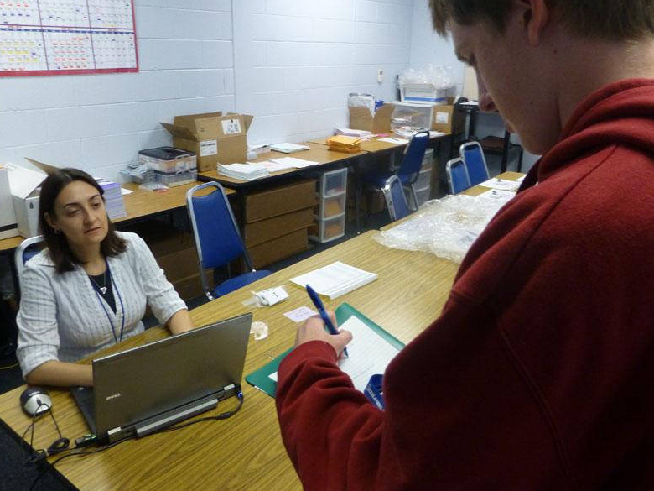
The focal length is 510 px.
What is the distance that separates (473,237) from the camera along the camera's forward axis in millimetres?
2279

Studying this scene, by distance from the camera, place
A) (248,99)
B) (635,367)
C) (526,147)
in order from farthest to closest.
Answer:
(248,99)
(526,147)
(635,367)

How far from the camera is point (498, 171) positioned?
234 inches

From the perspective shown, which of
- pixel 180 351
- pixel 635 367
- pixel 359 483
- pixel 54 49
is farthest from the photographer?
pixel 54 49

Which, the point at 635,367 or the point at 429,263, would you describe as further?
the point at 429,263

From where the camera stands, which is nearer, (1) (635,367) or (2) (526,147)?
(1) (635,367)

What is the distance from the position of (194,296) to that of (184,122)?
1.21 meters

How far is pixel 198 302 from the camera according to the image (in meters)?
3.36

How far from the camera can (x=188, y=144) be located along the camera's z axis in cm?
353

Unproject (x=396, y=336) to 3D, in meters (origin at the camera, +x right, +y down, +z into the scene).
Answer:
(0.21, 0.27, 1.55)

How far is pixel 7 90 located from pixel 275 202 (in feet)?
5.63

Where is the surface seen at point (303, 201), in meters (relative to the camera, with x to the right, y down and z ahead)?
(-0.18, -0.34, 3.90)

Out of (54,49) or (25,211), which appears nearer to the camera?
(25,211)

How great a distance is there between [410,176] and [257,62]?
1631 millimetres

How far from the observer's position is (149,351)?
40.4 inches

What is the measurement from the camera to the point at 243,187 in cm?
339

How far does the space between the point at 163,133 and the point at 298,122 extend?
1457mm

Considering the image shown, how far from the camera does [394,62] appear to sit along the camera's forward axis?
5.70 m

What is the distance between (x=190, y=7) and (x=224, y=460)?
3.32 m

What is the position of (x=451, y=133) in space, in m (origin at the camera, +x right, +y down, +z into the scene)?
(1.29, -1.16, 5.31)

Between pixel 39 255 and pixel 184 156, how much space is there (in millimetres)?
1859

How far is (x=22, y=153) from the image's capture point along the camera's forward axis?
292 cm

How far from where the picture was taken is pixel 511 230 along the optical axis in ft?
1.36
